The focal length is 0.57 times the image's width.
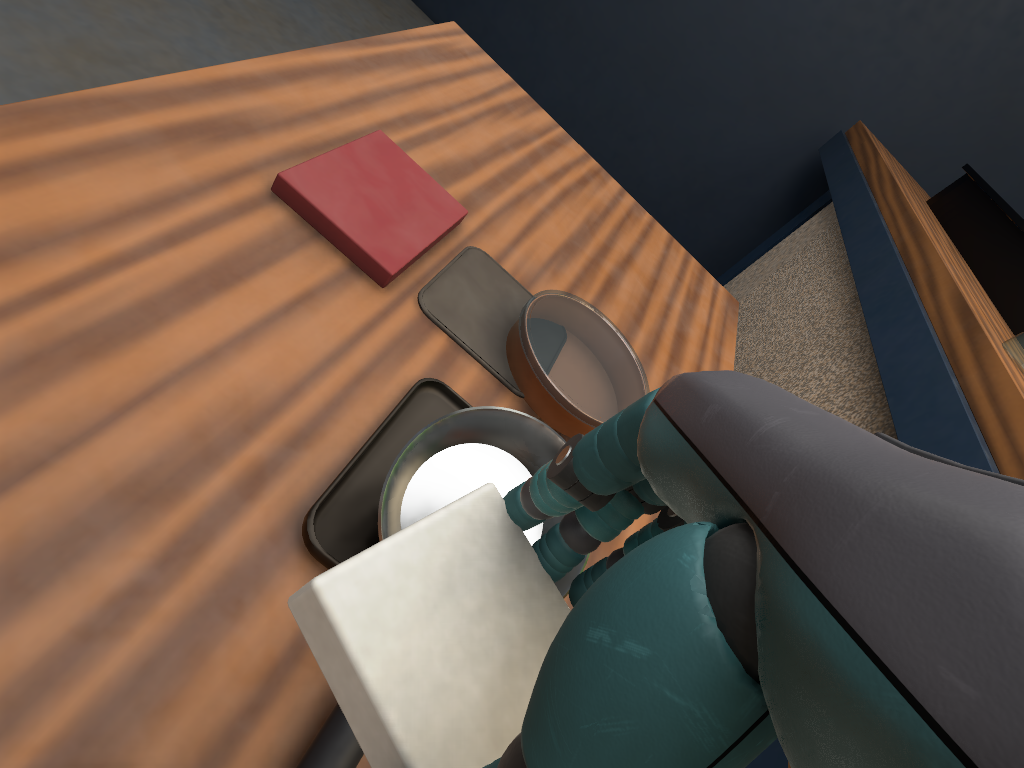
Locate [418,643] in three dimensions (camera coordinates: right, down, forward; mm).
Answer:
(-23, 65, 149)

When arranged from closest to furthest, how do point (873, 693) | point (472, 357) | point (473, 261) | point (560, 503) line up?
1. point (873, 693)
2. point (560, 503)
3. point (472, 357)
4. point (473, 261)

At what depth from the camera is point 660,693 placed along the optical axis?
0.075 metres

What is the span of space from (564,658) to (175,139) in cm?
46.2

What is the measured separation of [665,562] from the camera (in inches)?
3.18

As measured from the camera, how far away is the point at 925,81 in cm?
248.3

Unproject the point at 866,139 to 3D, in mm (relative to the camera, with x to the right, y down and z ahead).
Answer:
(1349, -930, 2270)

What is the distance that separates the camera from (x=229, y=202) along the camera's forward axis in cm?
41.6

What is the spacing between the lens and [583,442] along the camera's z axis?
0.514ft

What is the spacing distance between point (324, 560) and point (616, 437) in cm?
22.2

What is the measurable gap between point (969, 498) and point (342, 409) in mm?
355

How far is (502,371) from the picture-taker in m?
0.492

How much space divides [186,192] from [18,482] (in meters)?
0.221

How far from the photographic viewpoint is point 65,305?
310mm

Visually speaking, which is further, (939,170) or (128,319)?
(939,170)

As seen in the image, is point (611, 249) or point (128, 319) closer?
point (128, 319)

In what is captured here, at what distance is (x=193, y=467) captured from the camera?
12.02 inches

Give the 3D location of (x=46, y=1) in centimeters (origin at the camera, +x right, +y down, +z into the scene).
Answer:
(-119.7, -98.4, 153.5)

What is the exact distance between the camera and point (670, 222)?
3148 millimetres

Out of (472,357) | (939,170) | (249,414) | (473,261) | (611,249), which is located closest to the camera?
(249,414)

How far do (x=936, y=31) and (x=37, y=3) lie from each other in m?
3.062

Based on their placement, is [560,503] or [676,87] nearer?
[560,503]

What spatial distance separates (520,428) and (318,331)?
161 mm
